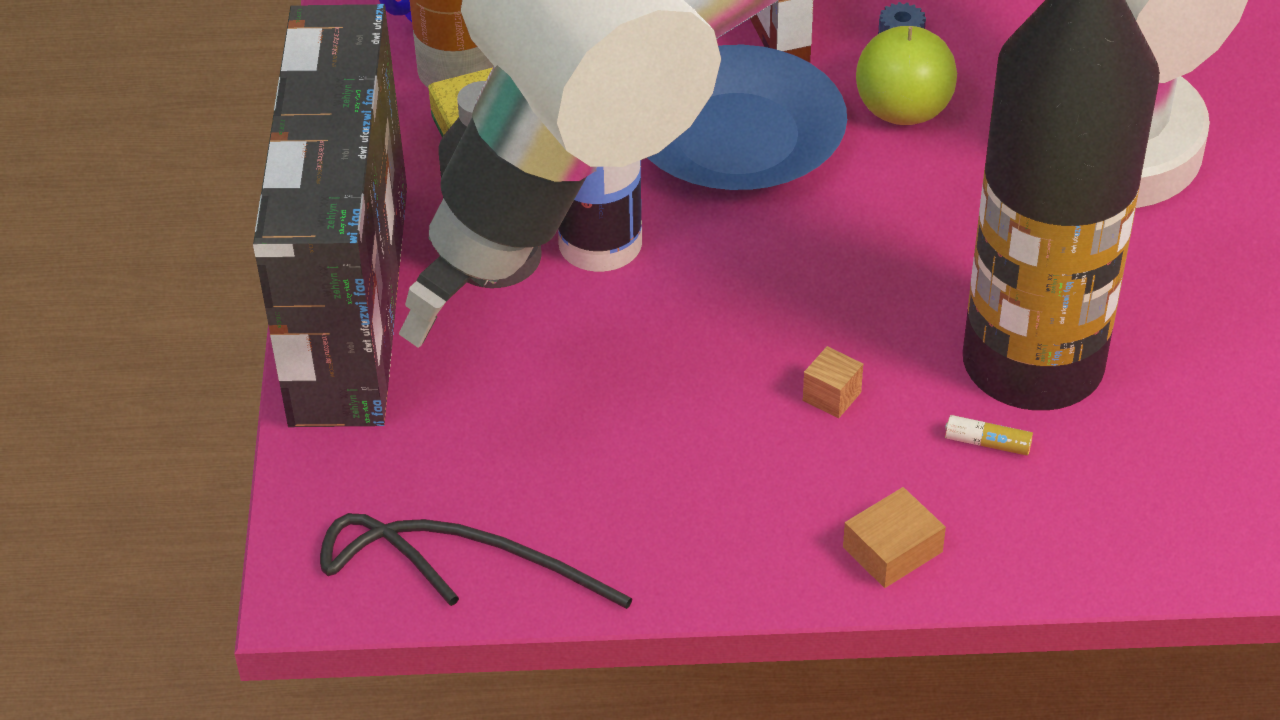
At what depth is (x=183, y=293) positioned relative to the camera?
274.3cm

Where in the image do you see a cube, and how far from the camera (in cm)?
(832, 382), 142.2 cm

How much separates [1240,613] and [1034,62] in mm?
333

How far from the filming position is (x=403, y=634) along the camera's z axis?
133.2 centimetres

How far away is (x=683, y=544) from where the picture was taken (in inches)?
54.04

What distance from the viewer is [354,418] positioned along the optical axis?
4.700 feet

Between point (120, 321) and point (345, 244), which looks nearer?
point (345, 244)

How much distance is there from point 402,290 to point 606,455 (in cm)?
19.3

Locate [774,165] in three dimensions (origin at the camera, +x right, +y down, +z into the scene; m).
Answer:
(0.090, -0.130, 1.585)

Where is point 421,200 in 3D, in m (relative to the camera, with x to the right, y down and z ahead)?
(-0.145, -0.106, 1.574)

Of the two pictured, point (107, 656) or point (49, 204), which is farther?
point (49, 204)

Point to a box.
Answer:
(333, 216)

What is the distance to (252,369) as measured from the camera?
2.659 m

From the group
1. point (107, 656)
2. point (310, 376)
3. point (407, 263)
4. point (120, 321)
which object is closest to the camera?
point (310, 376)

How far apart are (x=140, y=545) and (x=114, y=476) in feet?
0.341

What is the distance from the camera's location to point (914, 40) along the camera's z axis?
158.0 cm

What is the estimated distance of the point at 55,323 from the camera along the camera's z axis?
271.4 cm

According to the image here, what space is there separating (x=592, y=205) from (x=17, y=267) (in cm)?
147.0

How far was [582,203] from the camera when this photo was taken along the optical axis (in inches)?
58.42
